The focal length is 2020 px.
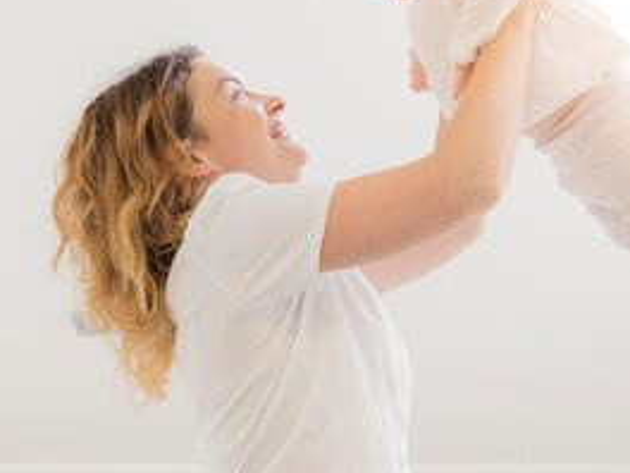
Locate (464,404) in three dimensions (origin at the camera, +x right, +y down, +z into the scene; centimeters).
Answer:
(28, 32, 385)

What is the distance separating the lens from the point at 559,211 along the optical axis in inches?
134

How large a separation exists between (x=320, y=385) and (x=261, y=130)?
1.09 ft

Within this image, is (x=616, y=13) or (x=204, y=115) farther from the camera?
(x=616, y=13)

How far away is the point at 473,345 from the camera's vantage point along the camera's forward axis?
3.72 meters

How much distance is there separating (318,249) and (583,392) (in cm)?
225

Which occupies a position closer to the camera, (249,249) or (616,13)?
(249,249)

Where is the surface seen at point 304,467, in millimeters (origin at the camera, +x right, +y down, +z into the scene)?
(-9, 195, 1717)

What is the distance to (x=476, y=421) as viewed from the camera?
3895 millimetres

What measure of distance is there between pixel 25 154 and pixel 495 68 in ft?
5.38

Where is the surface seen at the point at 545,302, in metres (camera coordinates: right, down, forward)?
(0.41, 0.12, 3.63)

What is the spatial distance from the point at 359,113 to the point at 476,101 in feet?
5.05

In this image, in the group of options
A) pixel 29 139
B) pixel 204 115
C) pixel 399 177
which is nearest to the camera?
pixel 399 177

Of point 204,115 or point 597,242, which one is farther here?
point 597,242

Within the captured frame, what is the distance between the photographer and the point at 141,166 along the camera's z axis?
1923 mm

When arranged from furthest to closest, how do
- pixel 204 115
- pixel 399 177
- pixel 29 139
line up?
pixel 29 139, pixel 204 115, pixel 399 177

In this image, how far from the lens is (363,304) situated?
1.82 meters

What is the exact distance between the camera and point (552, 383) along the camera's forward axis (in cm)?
383

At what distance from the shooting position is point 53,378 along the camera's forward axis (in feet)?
12.1

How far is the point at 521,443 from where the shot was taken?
13.0 feet

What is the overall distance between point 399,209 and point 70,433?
2.27 metres

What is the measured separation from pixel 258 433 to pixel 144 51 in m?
1.44

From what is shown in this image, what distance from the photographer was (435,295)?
141 inches
